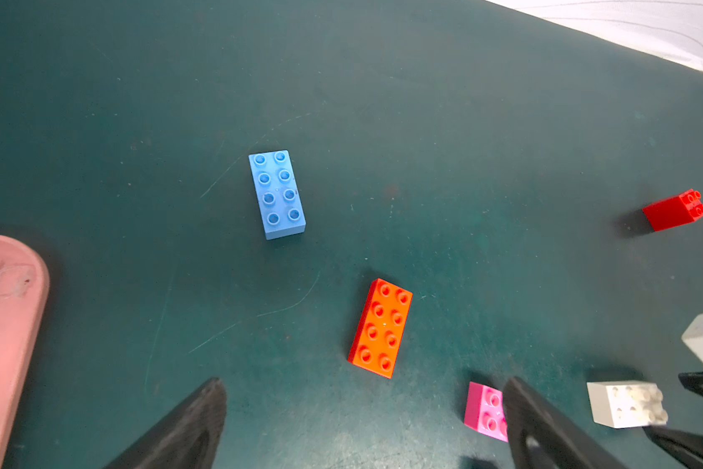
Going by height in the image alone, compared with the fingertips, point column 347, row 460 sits lower.
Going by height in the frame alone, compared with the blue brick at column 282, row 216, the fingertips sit lower.
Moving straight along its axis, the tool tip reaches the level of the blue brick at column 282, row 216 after 0.141 m.
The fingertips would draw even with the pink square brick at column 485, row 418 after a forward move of 0.071 m.
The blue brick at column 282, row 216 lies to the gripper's left.
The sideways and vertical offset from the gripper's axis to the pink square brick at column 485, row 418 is 0.092 m right and 0.121 m down.
